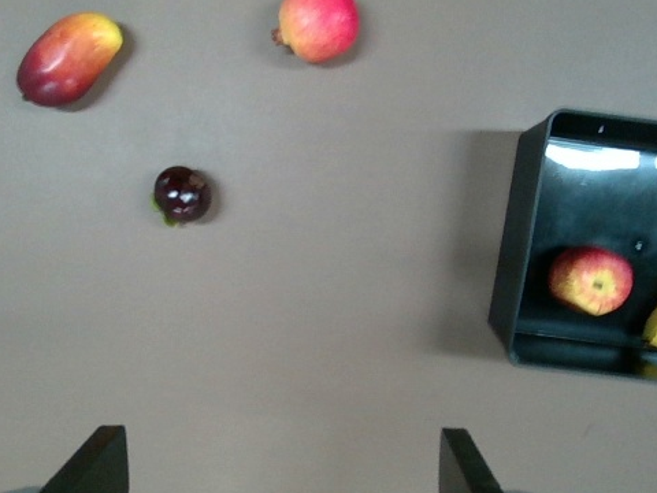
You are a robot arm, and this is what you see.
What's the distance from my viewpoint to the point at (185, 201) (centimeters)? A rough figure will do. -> approximately 54cm
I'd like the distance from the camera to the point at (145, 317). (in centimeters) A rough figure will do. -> approximately 61cm
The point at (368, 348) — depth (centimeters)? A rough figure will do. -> approximately 61cm
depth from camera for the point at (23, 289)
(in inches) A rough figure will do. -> approximately 24in
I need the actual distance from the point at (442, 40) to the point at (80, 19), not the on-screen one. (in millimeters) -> approximately 375mm
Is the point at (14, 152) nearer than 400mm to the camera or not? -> no
